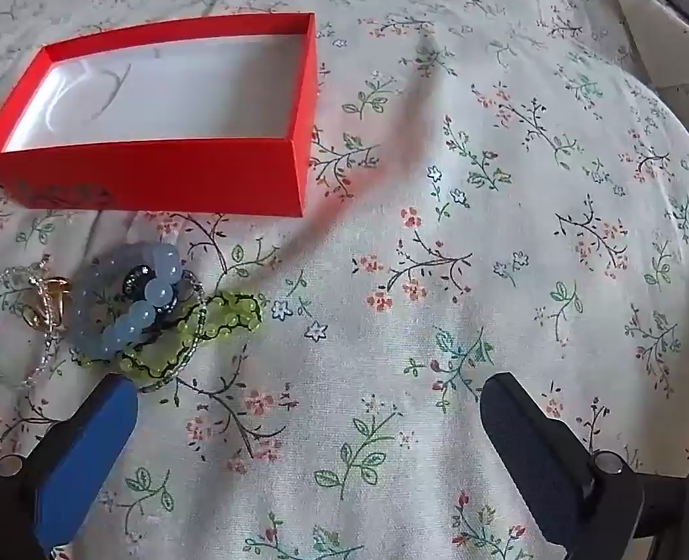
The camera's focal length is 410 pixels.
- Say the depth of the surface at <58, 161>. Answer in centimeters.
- 15.6 cm.
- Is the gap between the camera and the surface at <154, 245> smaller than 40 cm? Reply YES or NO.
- YES.
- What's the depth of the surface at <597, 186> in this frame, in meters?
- 0.225 m.
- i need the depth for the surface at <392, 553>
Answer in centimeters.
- 14.0 cm.
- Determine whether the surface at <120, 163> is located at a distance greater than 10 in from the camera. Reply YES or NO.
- NO.
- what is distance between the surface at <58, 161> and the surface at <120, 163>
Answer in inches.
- 1.5 in.
